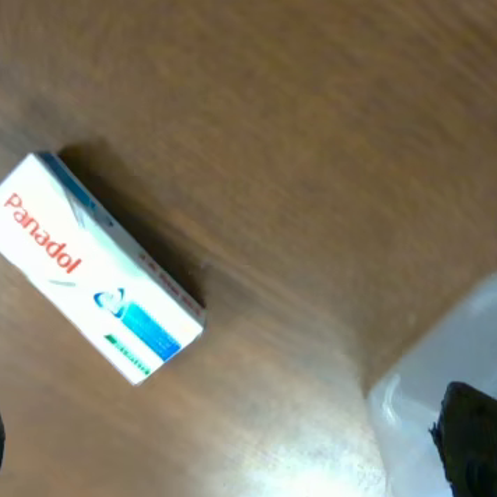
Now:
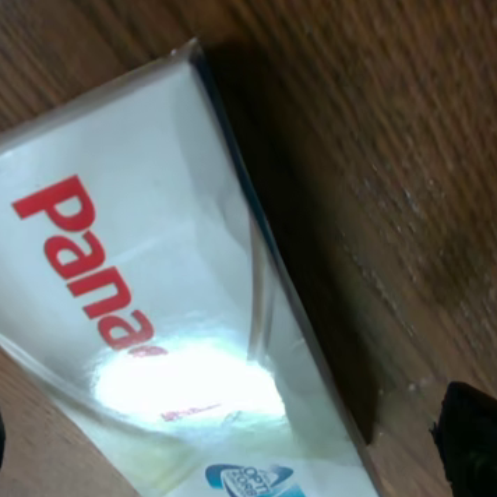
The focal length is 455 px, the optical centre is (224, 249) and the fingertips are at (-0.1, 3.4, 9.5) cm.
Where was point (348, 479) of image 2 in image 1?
[150, 289]
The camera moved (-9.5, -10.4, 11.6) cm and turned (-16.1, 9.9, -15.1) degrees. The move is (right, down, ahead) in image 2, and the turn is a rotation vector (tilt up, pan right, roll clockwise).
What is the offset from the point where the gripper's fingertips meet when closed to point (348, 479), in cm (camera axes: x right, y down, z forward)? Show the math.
Same point in image 1: (150, 289)
Lens distortion: small
Without the rotation = (150, 289) rotated by (16.1, -9.9, 15.1) degrees = (73, 127)
Disparity in y = 127 − 479 = -352 px
Pixels from centre = 127 − 249 = -122 px
Depth = (focal length × move down − pixels from centre × move ahead) ÷ disparity = (455 × (-10.4) − (-122) × 11.6) ÷ (-352) = (-4732 − (-1415.2)) ÷ (-352) = -3316.8 ÷ (-352) = 9.4 cm
Right of the camera = (x − centre x) × depth ÷ focal length = (348 − 224) × 9.4 ÷ 455 = 2.6 cm
Down from the camera = (y − centre y) × depth ÷ focal length = (479 − 249) × 9.4 ÷ 455 = 4.8 cm
From the fingertips = (right, down, depth) − fingertips = (2.6, 4.8, 9.4) − (-0.1, 3.4, 9.5) = (2.7, 1.4, -0.1) cm
Is that point where the fingertips would close? maybe
